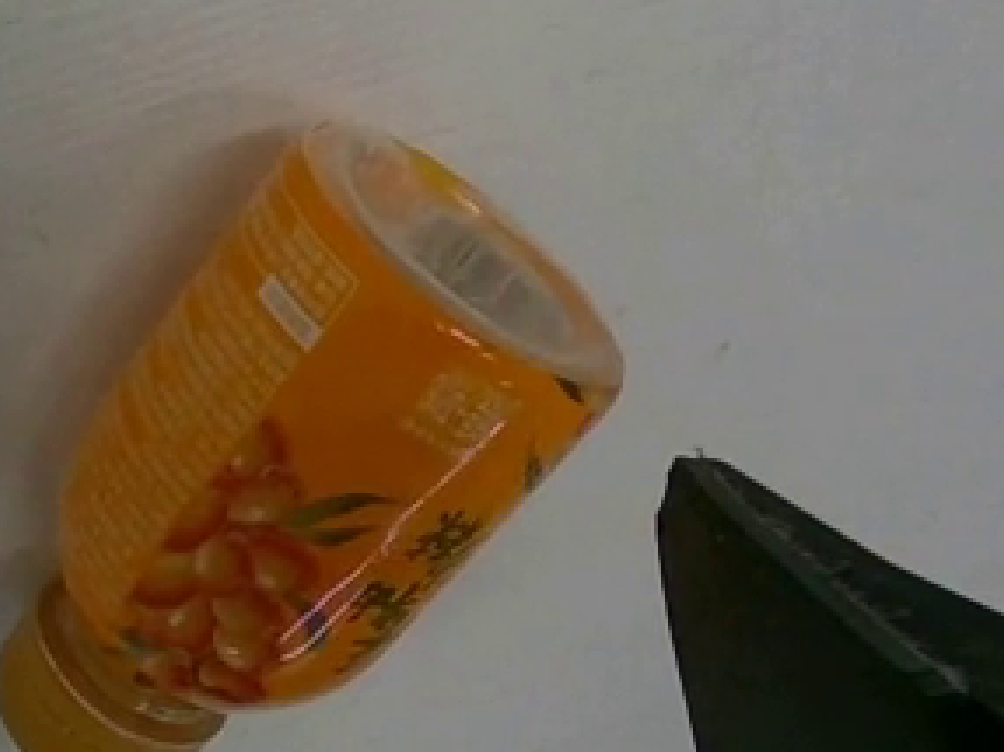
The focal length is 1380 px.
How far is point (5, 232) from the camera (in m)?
0.231
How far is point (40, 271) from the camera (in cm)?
23.6
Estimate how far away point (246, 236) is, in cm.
20.2
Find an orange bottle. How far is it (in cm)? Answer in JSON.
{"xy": [302, 459], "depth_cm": 19.3}
